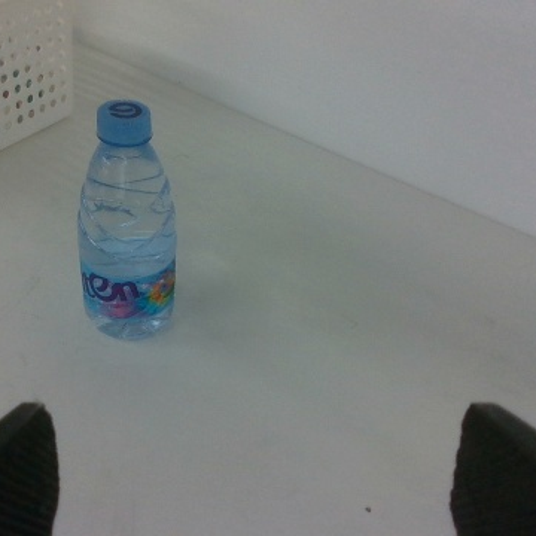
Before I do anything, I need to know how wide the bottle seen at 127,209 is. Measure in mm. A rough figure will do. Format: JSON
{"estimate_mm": 60}

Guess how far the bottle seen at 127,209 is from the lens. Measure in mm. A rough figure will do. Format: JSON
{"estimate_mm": 398}

